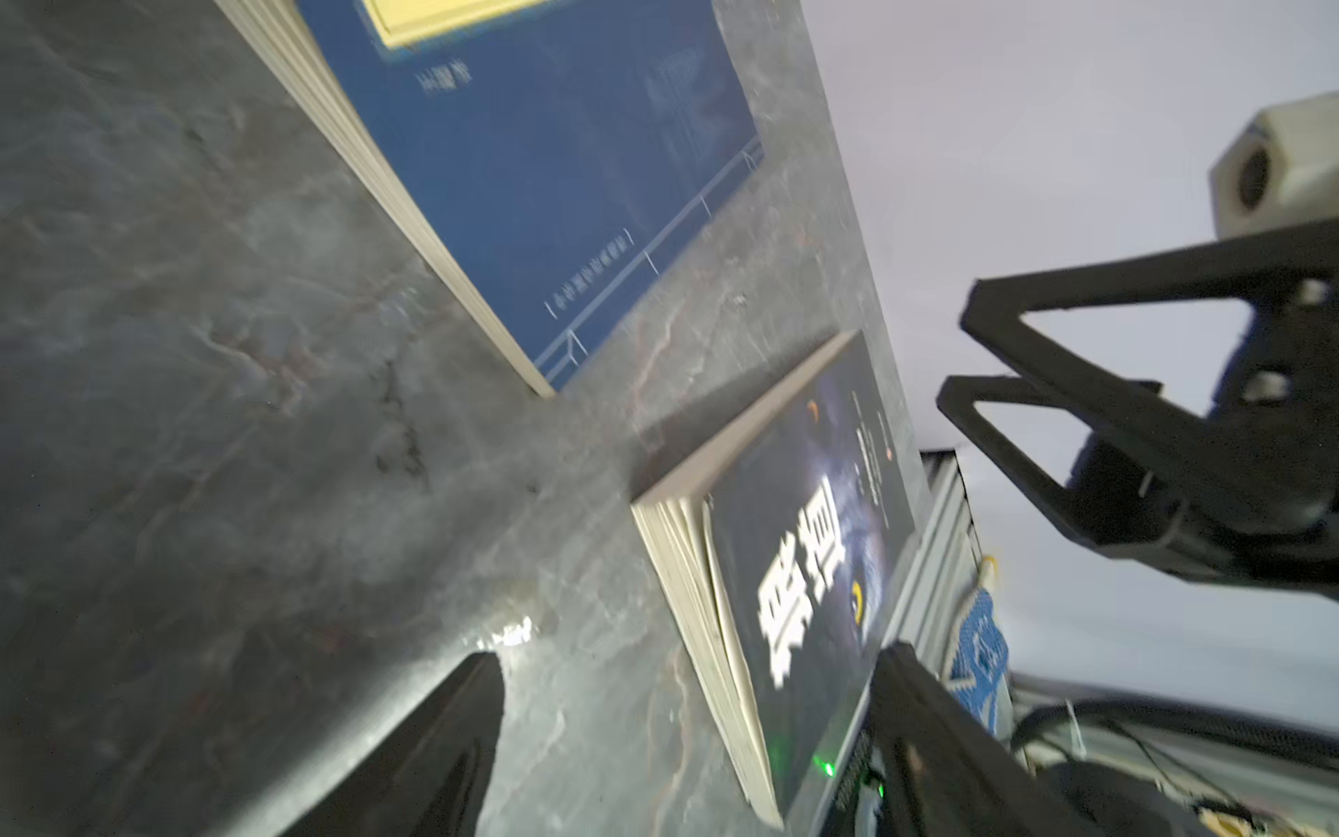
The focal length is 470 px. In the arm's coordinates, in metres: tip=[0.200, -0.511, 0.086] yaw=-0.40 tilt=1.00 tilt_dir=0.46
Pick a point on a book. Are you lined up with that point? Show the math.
Book: pixel (778, 524)
Spot straight below the gripper: (512, 635)
Gap right in the image ≈ 0.107 m
Gap up in the image ≈ 0.029 m
Image right, in the arm's axes = (cos(yaw), sin(yaw)) = (cos(-0.40), sin(-0.40)) = (0.921, -0.389)
Image up, in the arm's axes = (-sin(yaw), cos(yaw)) = (0.389, 0.921)
Move = gap right × image right + gap up × image up = 0.107 × (0.921, -0.389) + 0.029 × (0.389, 0.921) = (0.110, -0.015) m
Target = tip + move = (0.200, -0.511) + (0.110, -0.015) = (0.310, -0.526) m
Length of the move = √(0.110² + (-0.015)²) = 0.111 m
Lined up (within 0.02 m)? 0.111 ≥ 0.02, so no
